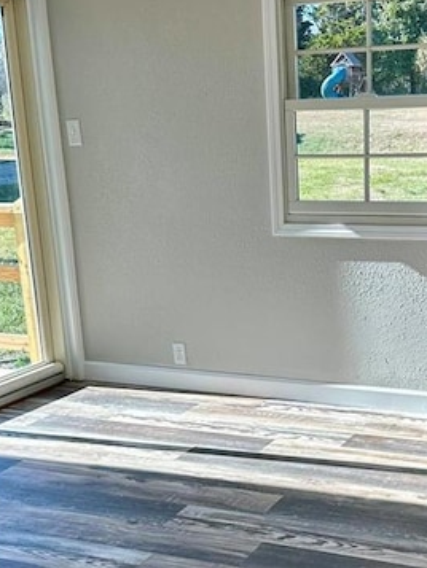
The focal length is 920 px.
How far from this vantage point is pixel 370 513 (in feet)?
10.6

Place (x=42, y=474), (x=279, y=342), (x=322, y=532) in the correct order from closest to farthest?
(x=322, y=532)
(x=42, y=474)
(x=279, y=342)

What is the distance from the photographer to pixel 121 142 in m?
4.79

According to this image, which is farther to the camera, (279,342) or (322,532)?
(279,342)

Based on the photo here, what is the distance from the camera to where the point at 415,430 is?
13.4 feet

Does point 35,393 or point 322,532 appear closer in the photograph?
point 322,532

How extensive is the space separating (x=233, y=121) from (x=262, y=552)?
87.7 inches

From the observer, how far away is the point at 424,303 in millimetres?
4193

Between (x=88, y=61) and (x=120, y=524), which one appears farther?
(x=88, y=61)

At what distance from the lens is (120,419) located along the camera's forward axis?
444cm

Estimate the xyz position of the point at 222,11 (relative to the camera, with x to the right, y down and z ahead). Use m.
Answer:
(0.05, -1.23, 4.42)

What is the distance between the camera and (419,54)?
161 inches

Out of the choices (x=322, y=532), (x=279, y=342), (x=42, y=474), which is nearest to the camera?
(x=322, y=532)

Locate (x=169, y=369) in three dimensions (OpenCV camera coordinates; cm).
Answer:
(-23, 46, 492)

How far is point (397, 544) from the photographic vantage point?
2.97m

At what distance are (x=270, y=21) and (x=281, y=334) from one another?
4.75 feet

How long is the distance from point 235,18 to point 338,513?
2357 millimetres

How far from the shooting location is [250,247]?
4560 mm

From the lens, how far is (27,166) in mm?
4929

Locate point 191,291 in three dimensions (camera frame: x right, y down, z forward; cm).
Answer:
(-10, 5, 477)

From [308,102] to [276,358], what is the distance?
124 centimetres

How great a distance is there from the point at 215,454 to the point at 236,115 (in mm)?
1611

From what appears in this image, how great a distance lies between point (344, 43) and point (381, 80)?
0.79ft
